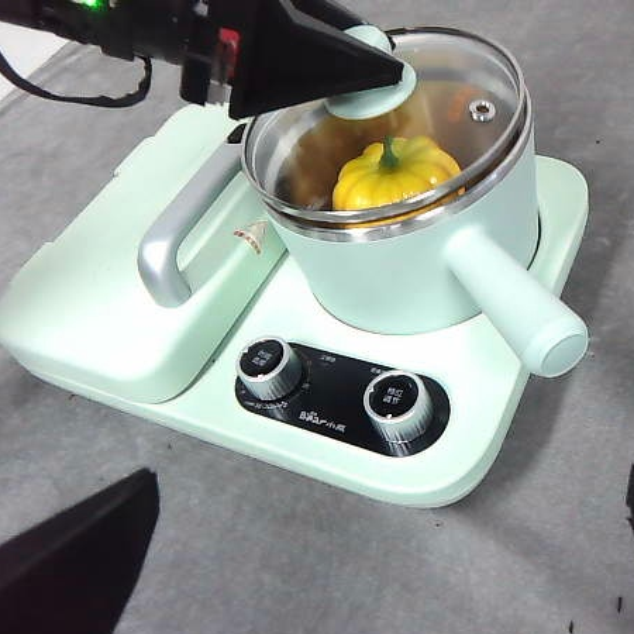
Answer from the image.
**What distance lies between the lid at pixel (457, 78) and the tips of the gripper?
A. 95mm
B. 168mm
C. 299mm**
C

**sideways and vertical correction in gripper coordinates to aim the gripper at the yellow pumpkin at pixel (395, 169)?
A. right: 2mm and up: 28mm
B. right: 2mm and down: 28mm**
A

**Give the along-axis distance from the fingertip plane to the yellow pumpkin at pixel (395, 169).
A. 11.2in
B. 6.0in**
A

